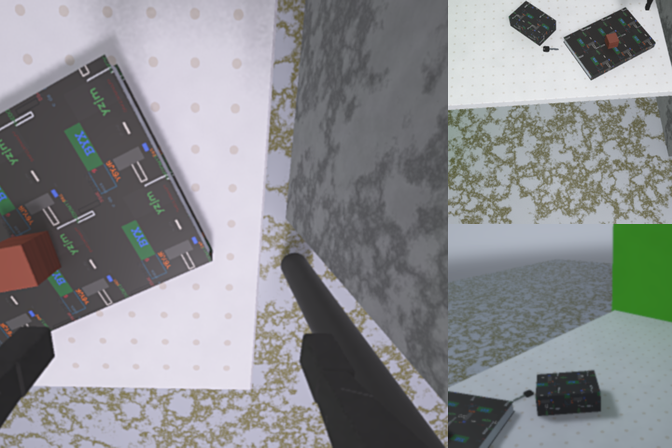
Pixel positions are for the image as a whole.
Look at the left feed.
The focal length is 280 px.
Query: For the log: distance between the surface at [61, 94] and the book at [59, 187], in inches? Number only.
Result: 2.3
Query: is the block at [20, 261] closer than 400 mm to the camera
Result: Yes
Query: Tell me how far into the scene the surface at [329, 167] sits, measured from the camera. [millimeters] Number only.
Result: 551
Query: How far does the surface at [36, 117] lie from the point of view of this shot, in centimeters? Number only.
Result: 16.8
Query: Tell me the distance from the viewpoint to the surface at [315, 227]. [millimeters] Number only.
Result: 617
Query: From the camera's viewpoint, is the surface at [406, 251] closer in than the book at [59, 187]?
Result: No
